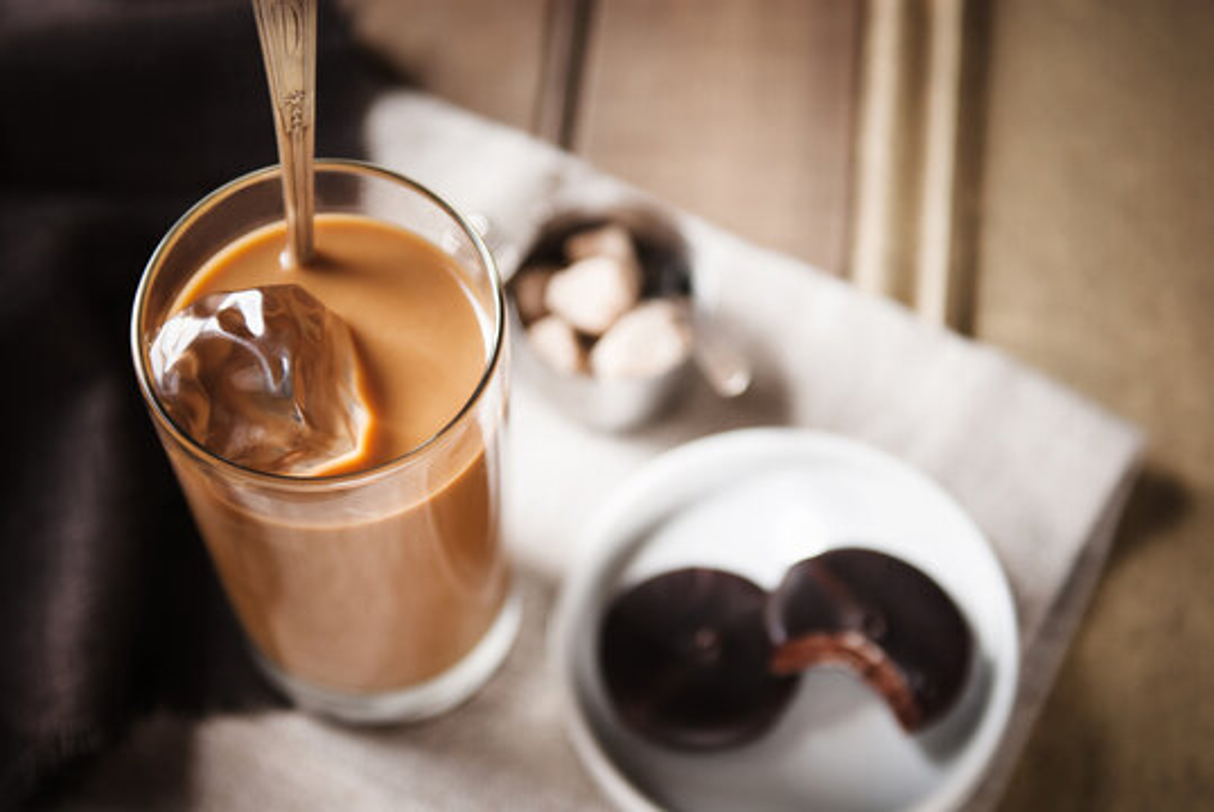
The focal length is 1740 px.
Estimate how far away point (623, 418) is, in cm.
46.1
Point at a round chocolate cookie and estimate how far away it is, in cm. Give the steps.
Location: (874, 630)
Endpoints: (781, 583), (966, 677)
Apparent span = sqrt((966 - 781)^2 + (677 - 583)^2) = 208 px
Real span: about 4.9 cm
Distance = focal length * real span / apparent span = 1740 * 4.9 / 208 = 41.0 cm
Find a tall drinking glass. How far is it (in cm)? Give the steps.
Location: (362, 535)
Endpoints: (276, 170), (402, 716)
Apparent span = sqrt((402 - 276)^2 + (716 - 170)^2) = 560 px
Real span: about 11.9 cm
Distance = focal length * real span / apparent span = 1740 * 11.9 / 560 = 37.0 cm
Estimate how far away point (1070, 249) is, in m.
0.53
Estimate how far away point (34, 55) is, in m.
0.47
